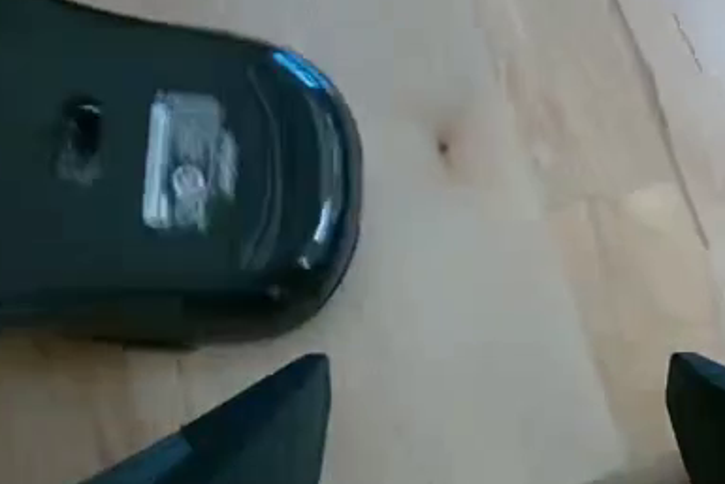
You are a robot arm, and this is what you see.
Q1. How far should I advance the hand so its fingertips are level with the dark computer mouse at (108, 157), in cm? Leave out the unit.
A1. 0.9

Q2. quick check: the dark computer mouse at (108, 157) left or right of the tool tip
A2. left

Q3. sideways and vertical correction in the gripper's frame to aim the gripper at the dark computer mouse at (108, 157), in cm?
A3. left by 7.0, up by 3.9

